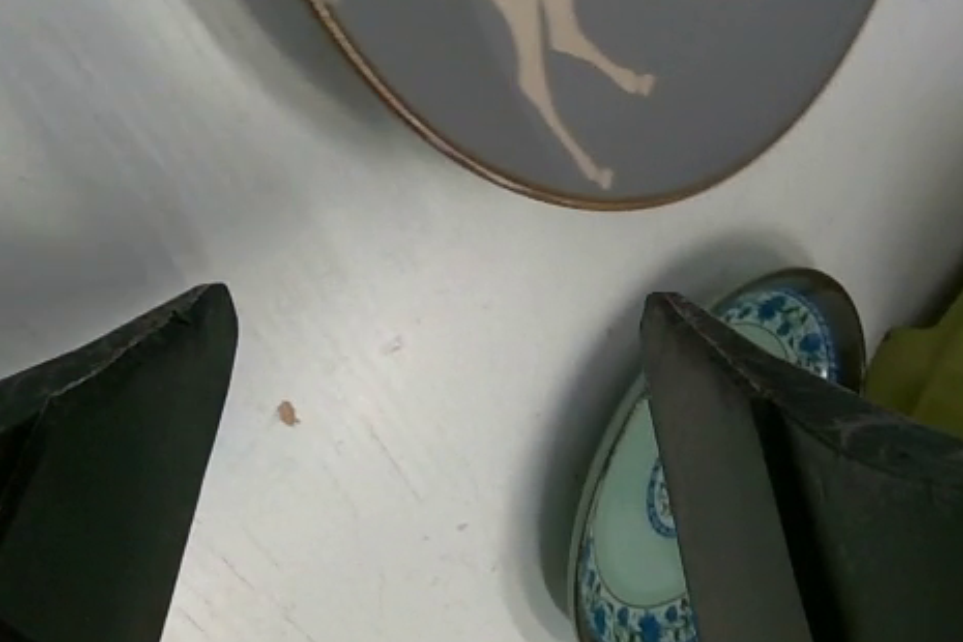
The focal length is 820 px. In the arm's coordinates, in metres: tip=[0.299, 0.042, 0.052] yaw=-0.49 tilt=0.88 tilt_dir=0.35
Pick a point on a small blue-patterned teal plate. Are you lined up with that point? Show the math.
Small blue-patterned teal plate: pixel (636, 632)
Where the gripper would land if lowered straight down: (331, 257)
Gap right in the picture ≈ 0.105 m
Gap up in the picture ≈ -0.155 m
Picture right, in the arm's axes = (cos(yaw), sin(yaw)) = (cos(-0.49), sin(-0.49)) = (0.882, -0.471)
Picture up, in the arm's axes = (-sin(yaw), cos(yaw)) = (0.471, 0.882)
Move = gap right × picture right + gap up × picture up = 0.105 × (0.882, -0.471) + (-0.155) × (0.471, 0.882) = (0.020, -0.186) m
Target = tip + move = (0.299, 0.042) + (0.020, -0.186) = (0.319, -0.144) m
Length of the move = √(0.020² + (-0.186)²) = 0.187 m
Lined up (within 0.02 m)? 0.187 ≥ 0.02, so no
